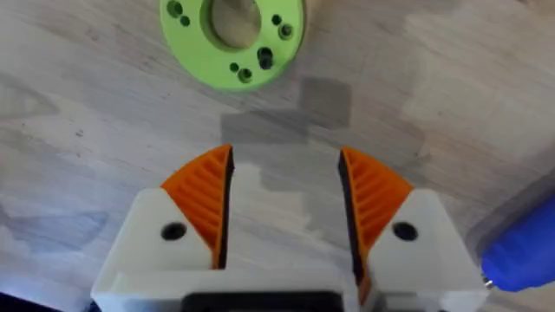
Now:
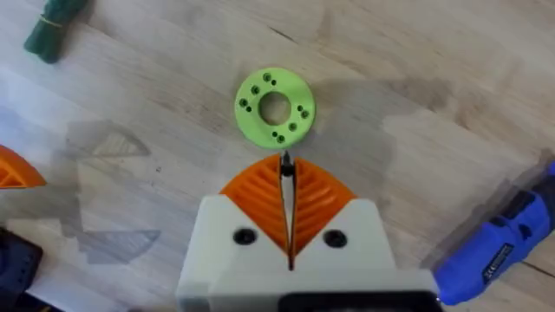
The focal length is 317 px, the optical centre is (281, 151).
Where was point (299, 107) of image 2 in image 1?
[275, 19]
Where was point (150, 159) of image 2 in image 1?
[62, 118]
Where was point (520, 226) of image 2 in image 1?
out of view
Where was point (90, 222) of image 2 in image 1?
[14, 206]
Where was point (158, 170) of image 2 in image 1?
[79, 134]
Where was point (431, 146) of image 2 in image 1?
[506, 65]
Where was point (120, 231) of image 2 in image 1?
[57, 215]
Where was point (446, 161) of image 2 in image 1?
[528, 89]
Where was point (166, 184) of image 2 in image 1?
[97, 152]
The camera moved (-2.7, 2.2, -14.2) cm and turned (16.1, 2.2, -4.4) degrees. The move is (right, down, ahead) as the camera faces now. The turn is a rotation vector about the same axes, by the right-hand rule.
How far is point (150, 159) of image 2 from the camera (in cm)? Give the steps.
In image 1: (62, 118)
Lens distortion: small
With the camera's turn undone = (62, 118) rotated by (-16.1, -2.2, 4.4) degrees = (43, 190)
Shift in x = 43 − 150 = -107 px
Pixels from centre = 43 − 281 = -238 px
Depth = (focal length × move right − pixels from centre × move ahead) / shift = (317 × (-2.7) − (-238) × (-14.2)) / (-107) = (-855.9 − 3379.6) / (-107) = -4235.5 / (-107) = 39.6 cm
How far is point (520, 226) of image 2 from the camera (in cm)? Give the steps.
In image 1: out of view, so can't triangulate
Depth ≈ 35.1 cm
